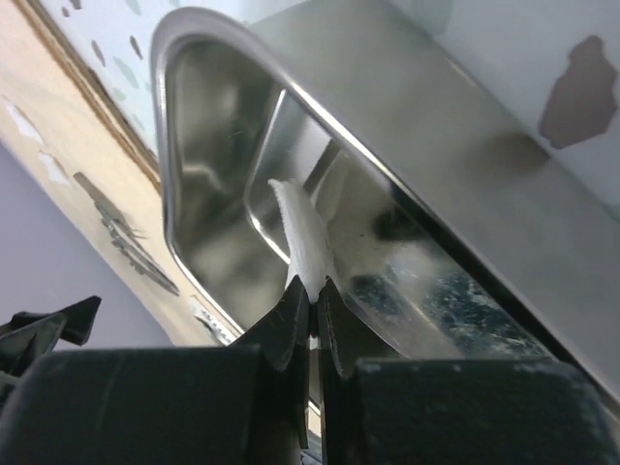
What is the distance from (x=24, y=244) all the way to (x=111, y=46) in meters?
0.783

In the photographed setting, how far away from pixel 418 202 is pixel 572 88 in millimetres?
43

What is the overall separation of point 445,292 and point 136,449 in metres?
0.120

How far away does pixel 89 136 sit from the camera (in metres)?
0.292

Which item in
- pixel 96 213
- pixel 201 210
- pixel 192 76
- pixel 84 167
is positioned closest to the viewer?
pixel 192 76

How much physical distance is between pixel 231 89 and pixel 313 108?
0.057 metres

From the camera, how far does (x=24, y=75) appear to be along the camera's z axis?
30.8 cm

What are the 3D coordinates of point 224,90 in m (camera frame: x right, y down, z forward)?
(-0.026, -0.042, 0.107)

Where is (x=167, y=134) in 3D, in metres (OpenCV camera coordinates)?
(-0.041, -0.029, 0.104)

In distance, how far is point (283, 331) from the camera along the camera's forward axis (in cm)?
9.0

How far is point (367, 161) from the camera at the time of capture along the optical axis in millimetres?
62

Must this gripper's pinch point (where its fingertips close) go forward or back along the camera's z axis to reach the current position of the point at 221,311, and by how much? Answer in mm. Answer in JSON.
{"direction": "forward", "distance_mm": 33}

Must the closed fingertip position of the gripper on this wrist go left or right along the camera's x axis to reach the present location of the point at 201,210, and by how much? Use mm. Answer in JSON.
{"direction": "left", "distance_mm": 49}

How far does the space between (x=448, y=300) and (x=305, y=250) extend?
0.054 m

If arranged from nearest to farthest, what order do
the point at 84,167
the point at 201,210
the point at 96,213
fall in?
the point at 201,210 → the point at 84,167 → the point at 96,213

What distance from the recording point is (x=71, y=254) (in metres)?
0.820

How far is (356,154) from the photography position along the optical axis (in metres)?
0.062

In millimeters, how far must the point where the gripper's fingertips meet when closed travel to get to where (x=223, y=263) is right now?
59

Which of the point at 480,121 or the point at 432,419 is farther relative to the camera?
the point at 480,121

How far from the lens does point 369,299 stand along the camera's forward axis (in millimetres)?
169

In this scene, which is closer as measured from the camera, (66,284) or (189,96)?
(189,96)

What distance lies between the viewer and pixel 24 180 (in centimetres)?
79.9

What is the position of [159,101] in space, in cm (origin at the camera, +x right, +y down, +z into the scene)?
(-3.9, -3.4, 9.2)

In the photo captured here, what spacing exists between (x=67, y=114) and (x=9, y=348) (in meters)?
0.309

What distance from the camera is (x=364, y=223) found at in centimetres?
13.8

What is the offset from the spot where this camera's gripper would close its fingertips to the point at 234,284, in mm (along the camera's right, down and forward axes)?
(-39, 5, 38)
